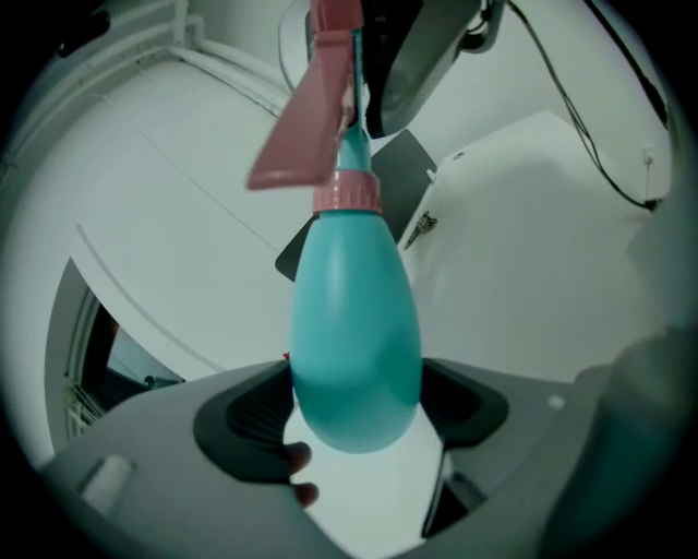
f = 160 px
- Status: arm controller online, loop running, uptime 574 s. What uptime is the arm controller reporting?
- The arm controller reports an uptime of 574 s.
- How far off is the spot at pixel 232,298 from the teal spray bottle at 354,317? Roughly is fine.
- Roughly 58 cm in a straight line.
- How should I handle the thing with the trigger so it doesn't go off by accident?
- Hold its body, away from the trigger.
- Does the spot at pixel 219,364 or the teal spray bottle at 354,317 sit farther from the camera?
- The spot at pixel 219,364 is further away.
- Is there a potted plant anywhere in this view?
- No, there isn't.
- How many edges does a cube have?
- A cube has 12 edges.
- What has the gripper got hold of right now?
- A teal spray bottle.
